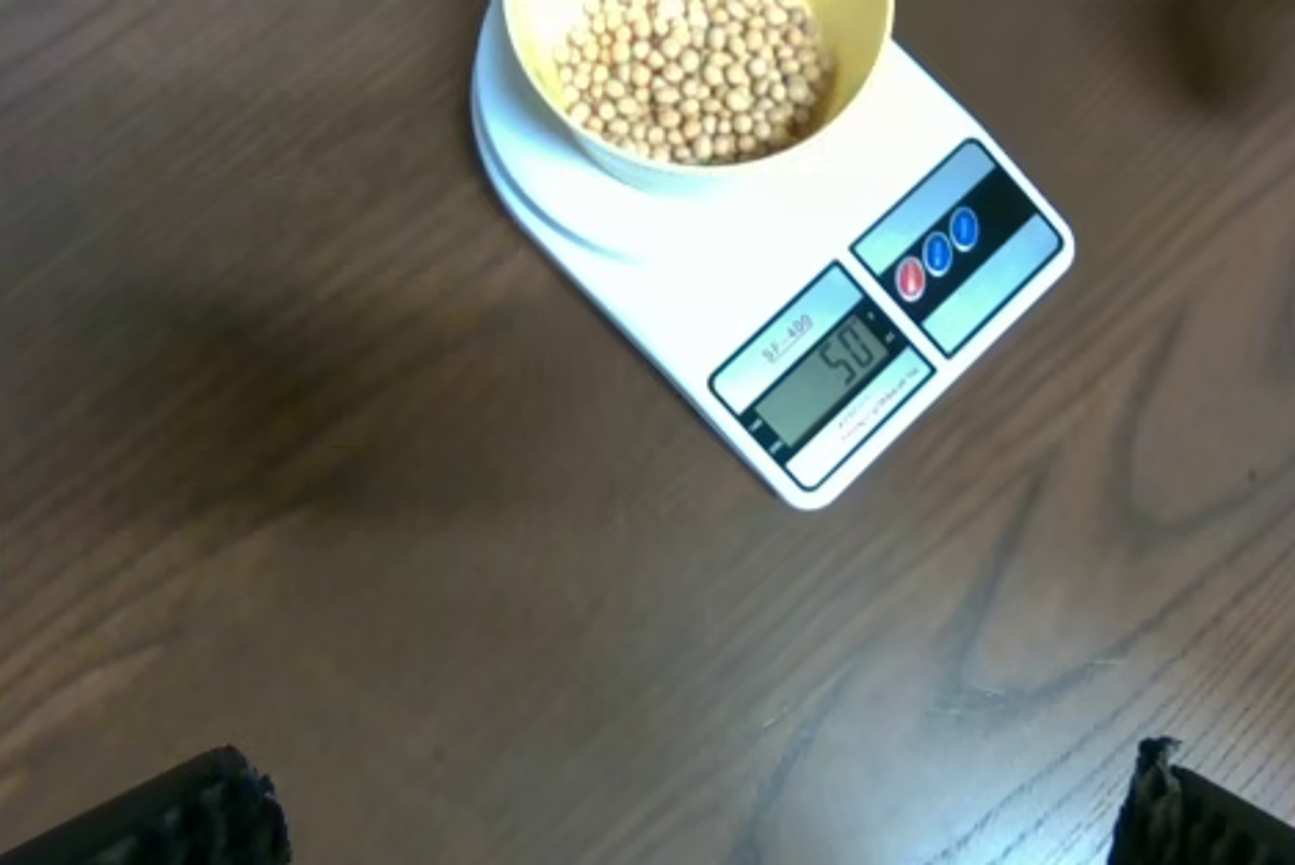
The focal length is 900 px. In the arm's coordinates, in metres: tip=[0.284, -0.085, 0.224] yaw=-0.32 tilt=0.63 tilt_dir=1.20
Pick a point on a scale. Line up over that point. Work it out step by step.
Scale: pixel (815, 291)
Where the gripper would land: (673, 701)
Gap right in the image ≈ 0.049 m
Gap up in the image ≈ 0.148 m
Image right, in the arm's axes = (cos(yaw), sin(yaw)) = (cos(-0.32), sin(-0.32)) = (0.949, -0.315)
Image up, in the arm's axes = (-sin(yaw), cos(yaw)) = (0.315, 0.949)
Move = gap right × image right + gap up × image up = 0.049 × (0.949, -0.315) + 0.148 × (0.315, 0.949) = (0.093, 0.125) m
Target = tip + move = (0.284, -0.085) + (0.093, 0.125) = (0.377, 0.040) m
Distance to move = √(0.093² + 0.125²) = 0.156 m
Already lined up (within 0.02 m)? 0.156 ≥ 0.02, so no
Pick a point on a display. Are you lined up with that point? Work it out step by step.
Display: pixel (846, 357)
Where the gripper would land: (673, 701)
Gap right in the image ≈ 0.060 m
Gap up in the image ≈ 0.124 m
Image right, in the arm's axes = (cos(yaw), sin(yaw)) = (cos(-0.32), sin(-0.32)) = (0.949, -0.315)
Image up, in the arm's axes = (-sin(yaw), cos(yaw)) = (0.315, 0.949)
Move = gap right × image right + gap up × image up = 0.060 × (0.949, -0.315) + 0.124 × (0.315, 0.949) = (0.096, 0.099) m
Target = tip + move = (0.284, -0.085) + (0.096, 0.099) = (0.380, 0.014) m
Distance to move = √(0.096² + 0.099²) = 0.138 m
Lined up (within 0.02 m)? 0.138 ≥ 0.02, so no
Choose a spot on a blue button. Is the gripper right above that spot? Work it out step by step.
Blue button: pixel (962, 225)
Where the gripper would land: (673, 701)
Gap right in the image ≈ 0.105 m
Gap up in the image ≈ 0.177 m
Image right, in the arm's axes = (cos(yaw), sin(yaw)) = (cos(-0.32), sin(-0.32)) = (0.949, -0.315)
Image up, in the arm's axes = (-sin(yaw), cos(yaw)) = (0.315, 0.949)
Move = gap right × image right + gap up × image up = 0.105 × (0.949, -0.315) + 0.177 × (0.315, 0.949) = (0.155, 0.135) m
Target = tip + move = (0.284, -0.085) + (0.155, 0.135) = (0.439, 0.050) m
Distance to move = √(0.155² + 0.135²) = 0.206 m
Lined up (within 0.02 m)? 0.206 ≥ 0.02, so no
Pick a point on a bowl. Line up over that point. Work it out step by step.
Bowl: pixel (846, 42)
Where the gripper would land: (673, 701)
Gap right in the image ≈ 0.053 m
Gap up in the image ≈ 0.219 m
Image right, in the arm's axes = (cos(yaw), sin(yaw)) = (cos(-0.32), sin(-0.32)) = (0.949, -0.315)
Image up, in the arm's axes = (-sin(yaw), cos(yaw)) = (0.315, 0.949)
Move = gap right × image right + gap up × image up = 0.053 × (0.949, -0.315) + 0.219 × (0.315, 0.949) = (0.119, 0.191) m
Target = tip + move = (0.284, -0.085) + (0.119, 0.191) = (0.403, 0.106) m
Distance to move = √(0.119² + 0.191²) = 0.225 m
Already lined up (within 0.02 m)? 0.225 ≥ 0.02, so no
